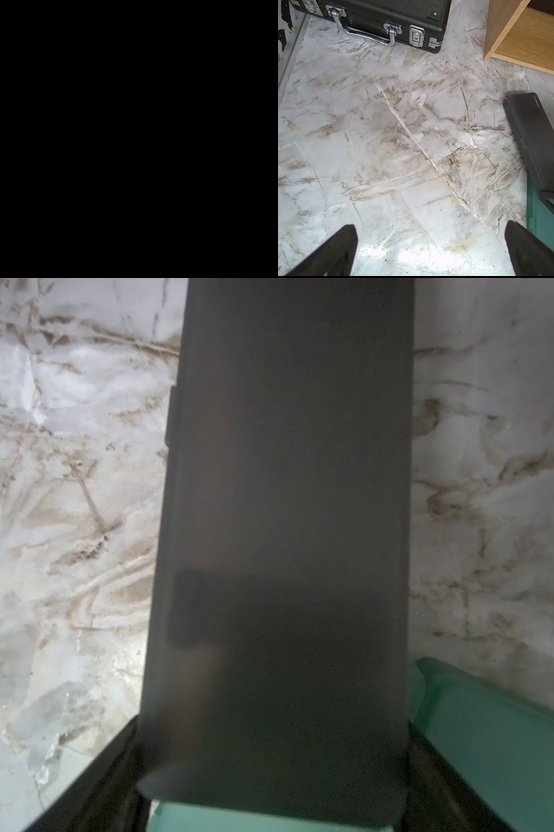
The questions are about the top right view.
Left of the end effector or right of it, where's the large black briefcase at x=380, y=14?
Left, judging by the image.

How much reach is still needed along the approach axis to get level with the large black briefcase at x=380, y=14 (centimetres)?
27.3 cm along the approach axis.

